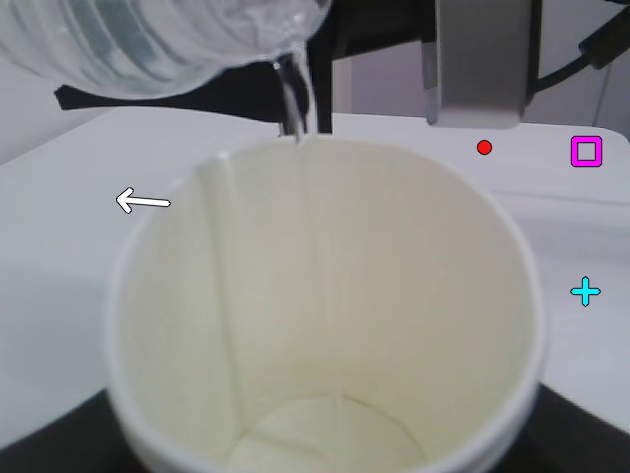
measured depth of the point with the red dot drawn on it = 47.0 cm
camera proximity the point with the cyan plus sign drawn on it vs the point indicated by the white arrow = the point with the cyan plus sign drawn on it
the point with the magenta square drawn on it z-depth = 45.1 cm
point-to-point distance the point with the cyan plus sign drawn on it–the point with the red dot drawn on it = 22.0 cm
